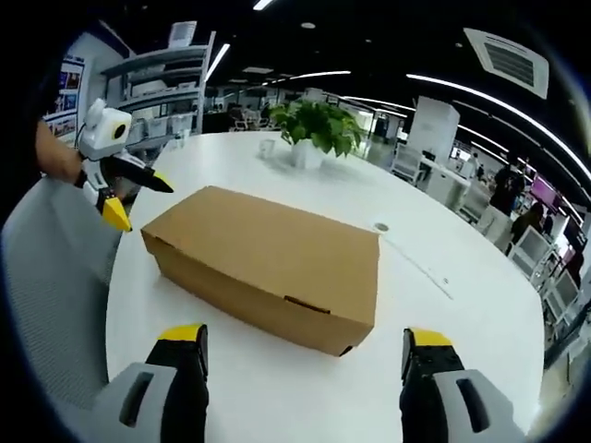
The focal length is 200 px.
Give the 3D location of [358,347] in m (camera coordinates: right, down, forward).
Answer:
(0.071, 0.142, 0.216)

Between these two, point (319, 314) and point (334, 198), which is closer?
point (319, 314)

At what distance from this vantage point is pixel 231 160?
2.465 feet

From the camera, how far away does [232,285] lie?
7.03 inches

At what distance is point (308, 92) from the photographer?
523.1cm

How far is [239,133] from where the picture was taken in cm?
145.1

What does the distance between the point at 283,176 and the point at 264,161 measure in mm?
196

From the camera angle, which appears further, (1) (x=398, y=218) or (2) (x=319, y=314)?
(1) (x=398, y=218)

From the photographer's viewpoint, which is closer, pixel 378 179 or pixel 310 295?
pixel 310 295

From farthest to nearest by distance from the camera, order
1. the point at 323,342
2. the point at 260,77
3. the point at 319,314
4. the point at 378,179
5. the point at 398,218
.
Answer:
the point at 260,77 → the point at 378,179 → the point at 398,218 → the point at 323,342 → the point at 319,314

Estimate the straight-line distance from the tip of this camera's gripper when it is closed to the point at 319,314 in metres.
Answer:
0.031

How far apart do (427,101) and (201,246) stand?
19.643 ft

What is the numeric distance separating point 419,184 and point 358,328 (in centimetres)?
341.7

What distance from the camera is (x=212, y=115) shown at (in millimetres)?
2111

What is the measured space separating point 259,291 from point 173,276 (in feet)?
0.528

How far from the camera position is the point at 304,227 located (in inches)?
9.88

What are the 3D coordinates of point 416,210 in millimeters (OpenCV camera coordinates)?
(411, -97, 628)

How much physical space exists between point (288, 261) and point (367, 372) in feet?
0.554

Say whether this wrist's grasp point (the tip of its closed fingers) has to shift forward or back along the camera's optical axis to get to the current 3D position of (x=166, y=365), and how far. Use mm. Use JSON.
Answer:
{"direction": "back", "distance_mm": 73}

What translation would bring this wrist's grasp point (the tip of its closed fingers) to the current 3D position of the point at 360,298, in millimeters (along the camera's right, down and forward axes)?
(41, 2, 42)

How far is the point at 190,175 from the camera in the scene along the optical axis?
1.871 feet

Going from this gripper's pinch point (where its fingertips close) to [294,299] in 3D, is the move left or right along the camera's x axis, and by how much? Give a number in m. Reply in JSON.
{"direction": "left", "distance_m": 0.020}

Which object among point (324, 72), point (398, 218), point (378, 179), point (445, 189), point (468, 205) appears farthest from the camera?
point (324, 72)

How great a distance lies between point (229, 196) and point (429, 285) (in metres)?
0.407

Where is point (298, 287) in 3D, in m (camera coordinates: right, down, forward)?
(-0.005, 0.045, 0.171)

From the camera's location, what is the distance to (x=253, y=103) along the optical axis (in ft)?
17.126

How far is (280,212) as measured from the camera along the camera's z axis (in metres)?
0.272
